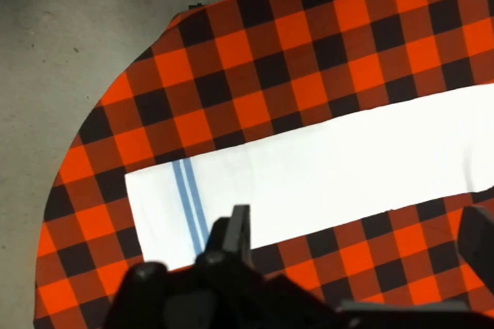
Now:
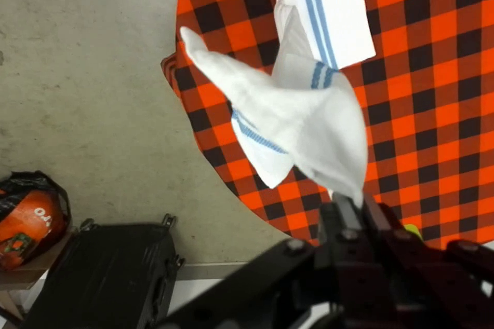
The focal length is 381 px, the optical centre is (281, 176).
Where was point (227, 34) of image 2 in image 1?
[98, 276]
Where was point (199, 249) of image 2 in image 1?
out of view
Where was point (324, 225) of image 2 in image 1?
on the gripper
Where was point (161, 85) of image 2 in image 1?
hidden
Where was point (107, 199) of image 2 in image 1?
out of view
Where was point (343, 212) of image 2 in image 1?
on the gripper
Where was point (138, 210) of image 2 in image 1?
out of view
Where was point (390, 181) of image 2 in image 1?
out of view
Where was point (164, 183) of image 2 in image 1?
out of view
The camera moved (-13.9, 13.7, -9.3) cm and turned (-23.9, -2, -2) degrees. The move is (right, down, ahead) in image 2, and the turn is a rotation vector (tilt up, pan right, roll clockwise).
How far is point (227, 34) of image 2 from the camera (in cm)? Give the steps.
Same point in image 1: (98, 276)
Lens distortion: small
With the camera's turn undone = (98, 276) rotated by (23.9, 2, 2) degrees = (117, 108)
Parallax in x = 117 - 227 = -110 px
Pixels from centre = 117 - 281 = -164 px
Depth = (focal length × move right - pixels from centre × move ahead) / parallax = (381 × (-13.9) - (-164) × (-9.3)) / (-110) = (-5295.9 - 1525.2) / (-110) = -6821.1 / (-110) = 62.0 cm
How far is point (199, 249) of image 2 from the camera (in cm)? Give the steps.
Same point in image 1: out of view, so can't triangulate
Estimated depth ≈ 179.0 cm
